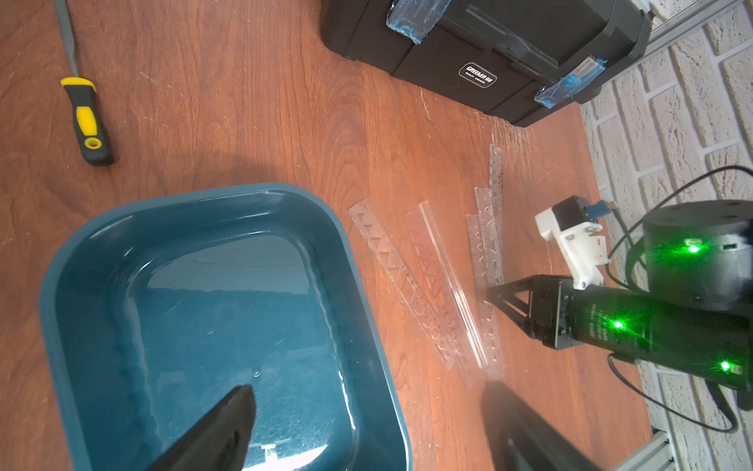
Query: what's the side-to-side gap from the fingers to the yellow-and-black screwdriver
Result: left by 199 millimeters
Query: In the approach direction, what's the distance between the fingertips and the yellow-and-black screwdriver?
Result: 141 millimeters
Query: Up-down offset from the TCP line to the yellow-and-black screwdriver, per the wrist camera?
Result: up by 77 millimeters
